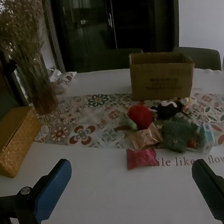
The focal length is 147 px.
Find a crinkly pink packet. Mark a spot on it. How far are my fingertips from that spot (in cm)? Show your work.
Where the fingertips would meet: pixel (131, 157), depth ≈ 13.1 cm
Crinkly pink packet: pixel (140, 158), depth ≈ 35.0 cm
Ahead = object depth - fingertip depth = 35.0 - 13.1 = 21.9 cm
Right of the fingertips ≈ 2.1 cm
Down from the fingertips ≈ 6.2 cm
Total distance = √(ahead² + right² + down²) = √(21.9² + 2.1² + 6.2²) = 22.9 cm
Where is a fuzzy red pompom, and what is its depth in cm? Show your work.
Pixel: (140, 115)
Edge pixels: (133, 105), (149, 125)
Size in pixels = √((149 - 133)² + (125 - 105)²) = 26 px
Physical size ≈ 7.7 cm
Distance from the camera = focal length · physical size / size in pixels = 147 · 7.7 / 26 = 43.5 cm
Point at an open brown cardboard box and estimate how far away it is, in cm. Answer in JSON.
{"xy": [161, 75], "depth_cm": 49.8}
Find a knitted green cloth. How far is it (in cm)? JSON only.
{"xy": [177, 134], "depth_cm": 38.0}
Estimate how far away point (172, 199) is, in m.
0.283
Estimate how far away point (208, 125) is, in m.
0.372
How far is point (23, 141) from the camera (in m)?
0.392
